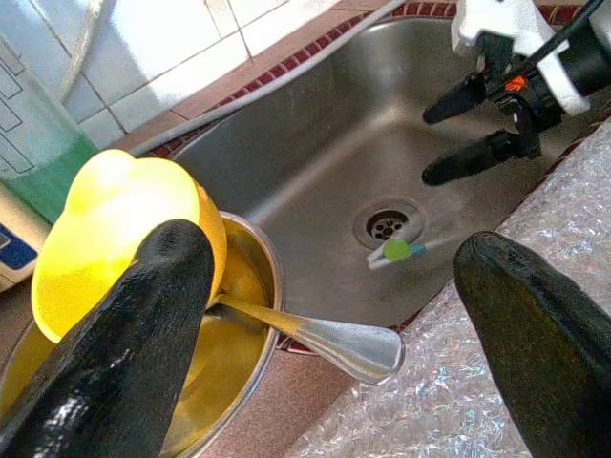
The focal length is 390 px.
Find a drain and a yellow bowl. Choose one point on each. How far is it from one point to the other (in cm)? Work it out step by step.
Drain: pixel (385, 217), depth ≈ 48.2 cm
Yellow bowl: pixel (121, 195), depth ≈ 23.9 cm
Difference in the image plane ≈ 21.1 cm
Depth difference = 48.2 - 23.9 = 24.3 cm
Distance = √(difference in the image plane² + depth difference²) = √(21.1² + 24.3²) = 32.2 cm
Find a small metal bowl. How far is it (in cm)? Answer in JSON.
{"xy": [234, 347], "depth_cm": 20.2}
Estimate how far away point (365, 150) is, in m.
0.568
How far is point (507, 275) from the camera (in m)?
0.080
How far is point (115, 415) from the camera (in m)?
0.058
